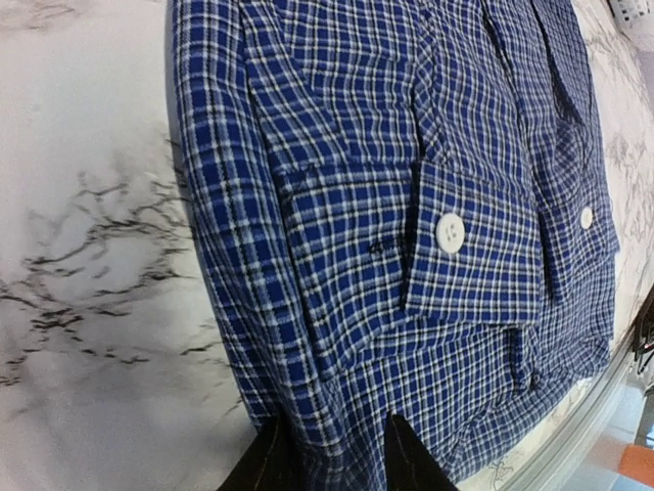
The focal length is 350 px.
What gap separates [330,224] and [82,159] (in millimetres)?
69

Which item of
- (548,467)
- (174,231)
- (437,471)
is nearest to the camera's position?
(437,471)

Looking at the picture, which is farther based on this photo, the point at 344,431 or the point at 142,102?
the point at 344,431

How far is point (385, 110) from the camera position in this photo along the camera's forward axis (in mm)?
100

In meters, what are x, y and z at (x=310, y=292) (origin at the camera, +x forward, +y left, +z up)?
(0.088, 0.006, -0.010)

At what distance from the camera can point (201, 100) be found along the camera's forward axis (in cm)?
7.5

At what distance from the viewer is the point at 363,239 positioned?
9.7cm

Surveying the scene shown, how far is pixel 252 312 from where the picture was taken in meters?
0.082

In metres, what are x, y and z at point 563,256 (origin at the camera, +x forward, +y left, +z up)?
(0.147, -0.115, -0.002)

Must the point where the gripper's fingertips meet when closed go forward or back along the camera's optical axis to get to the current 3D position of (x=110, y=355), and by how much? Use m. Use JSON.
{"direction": "back", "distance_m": 0.017}

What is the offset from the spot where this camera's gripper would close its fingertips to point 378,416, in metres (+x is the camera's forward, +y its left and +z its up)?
(0.012, -0.014, -0.001)

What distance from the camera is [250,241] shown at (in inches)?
3.10

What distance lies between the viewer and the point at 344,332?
9.5cm

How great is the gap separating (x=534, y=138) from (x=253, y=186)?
0.134 m

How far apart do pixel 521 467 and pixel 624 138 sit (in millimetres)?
345

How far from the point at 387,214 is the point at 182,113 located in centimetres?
6.3

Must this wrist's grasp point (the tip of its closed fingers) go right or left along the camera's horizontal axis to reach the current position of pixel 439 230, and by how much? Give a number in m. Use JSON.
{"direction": "right", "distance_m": 0.032}

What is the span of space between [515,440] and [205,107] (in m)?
0.196

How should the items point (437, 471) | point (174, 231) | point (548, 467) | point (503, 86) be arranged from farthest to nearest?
point (548, 467) > point (503, 86) > point (174, 231) > point (437, 471)

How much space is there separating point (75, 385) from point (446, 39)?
167 mm

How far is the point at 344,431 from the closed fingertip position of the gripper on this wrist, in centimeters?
0.6

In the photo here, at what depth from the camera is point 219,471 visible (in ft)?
0.297

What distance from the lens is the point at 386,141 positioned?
9.9 cm

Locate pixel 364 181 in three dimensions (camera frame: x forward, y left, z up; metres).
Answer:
(0.094, -0.009, 0.020)

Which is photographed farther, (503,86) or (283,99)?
(503,86)

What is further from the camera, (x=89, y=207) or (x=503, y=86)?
(x=503, y=86)

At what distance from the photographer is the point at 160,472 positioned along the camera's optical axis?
3.22 inches
